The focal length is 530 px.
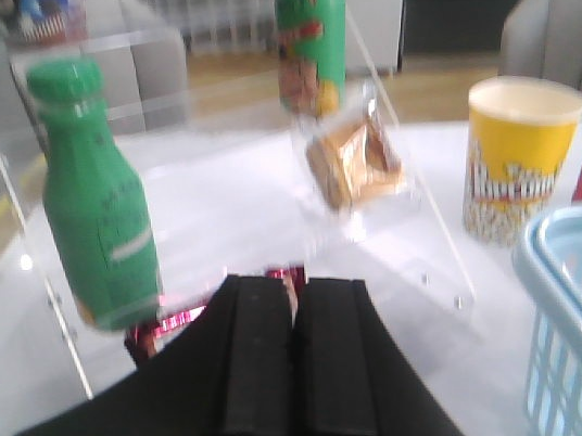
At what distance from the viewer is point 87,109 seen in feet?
1.071

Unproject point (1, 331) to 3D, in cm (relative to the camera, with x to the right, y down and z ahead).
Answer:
(-29.8, 11.6, 56.2)

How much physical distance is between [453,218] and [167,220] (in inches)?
15.02

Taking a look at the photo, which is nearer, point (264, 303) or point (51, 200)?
point (264, 303)

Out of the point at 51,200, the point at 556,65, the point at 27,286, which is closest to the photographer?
the point at 51,200

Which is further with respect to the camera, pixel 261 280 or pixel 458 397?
pixel 458 397

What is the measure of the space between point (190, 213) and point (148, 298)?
344 mm

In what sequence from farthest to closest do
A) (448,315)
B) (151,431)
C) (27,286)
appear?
(27,286) > (448,315) > (151,431)

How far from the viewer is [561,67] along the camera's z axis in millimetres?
1560

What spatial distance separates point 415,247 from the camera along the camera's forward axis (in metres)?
0.653

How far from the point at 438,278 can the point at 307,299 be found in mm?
527

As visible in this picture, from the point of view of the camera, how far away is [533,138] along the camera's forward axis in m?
0.546

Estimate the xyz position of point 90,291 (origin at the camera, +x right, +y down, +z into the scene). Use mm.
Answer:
(-142, 52, 384)

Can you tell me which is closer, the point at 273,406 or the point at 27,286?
the point at 273,406

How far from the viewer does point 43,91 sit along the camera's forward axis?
31.0cm

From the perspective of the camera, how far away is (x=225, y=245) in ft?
2.185

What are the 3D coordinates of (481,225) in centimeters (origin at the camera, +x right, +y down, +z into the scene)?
(23.0, 0.8, 64.4)

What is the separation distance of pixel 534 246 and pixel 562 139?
0.261 meters

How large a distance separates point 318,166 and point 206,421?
0.418m

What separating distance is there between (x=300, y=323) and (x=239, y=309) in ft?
0.039

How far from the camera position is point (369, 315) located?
10.1 centimetres

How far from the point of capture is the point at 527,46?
154.7cm

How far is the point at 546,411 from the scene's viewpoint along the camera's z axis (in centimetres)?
38.9
